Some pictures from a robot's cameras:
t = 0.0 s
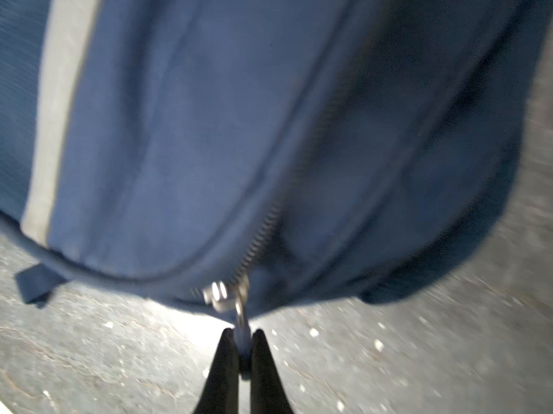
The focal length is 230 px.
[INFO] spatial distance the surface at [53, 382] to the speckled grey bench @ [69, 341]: 4.3 centimetres
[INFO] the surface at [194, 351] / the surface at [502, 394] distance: 24.1 centimetres
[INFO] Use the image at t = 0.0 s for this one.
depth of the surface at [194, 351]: 19.5 centimetres
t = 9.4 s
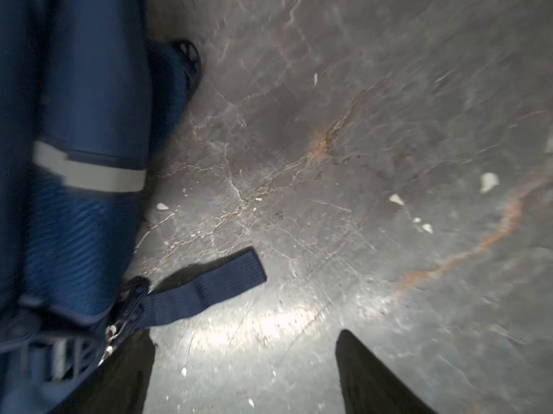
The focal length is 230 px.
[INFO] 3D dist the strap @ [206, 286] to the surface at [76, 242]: 9.2 centimetres
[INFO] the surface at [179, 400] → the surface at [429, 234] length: 22.8 centimetres
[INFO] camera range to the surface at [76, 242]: 10.4 centimetres
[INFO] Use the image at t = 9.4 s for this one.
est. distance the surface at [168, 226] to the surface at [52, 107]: 9.7 centimetres
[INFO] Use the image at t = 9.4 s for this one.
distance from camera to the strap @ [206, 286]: 17.3 centimetres
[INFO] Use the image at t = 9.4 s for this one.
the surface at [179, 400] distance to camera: 19.1 centimetres
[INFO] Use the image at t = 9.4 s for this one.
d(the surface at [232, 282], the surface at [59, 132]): 13.3 centimetres
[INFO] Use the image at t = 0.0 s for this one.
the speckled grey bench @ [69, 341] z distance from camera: 19.2 centimetres
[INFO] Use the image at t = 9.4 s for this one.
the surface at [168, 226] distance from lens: 16.9 centimetres
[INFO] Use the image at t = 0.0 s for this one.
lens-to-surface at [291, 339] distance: 19.7 centimetres
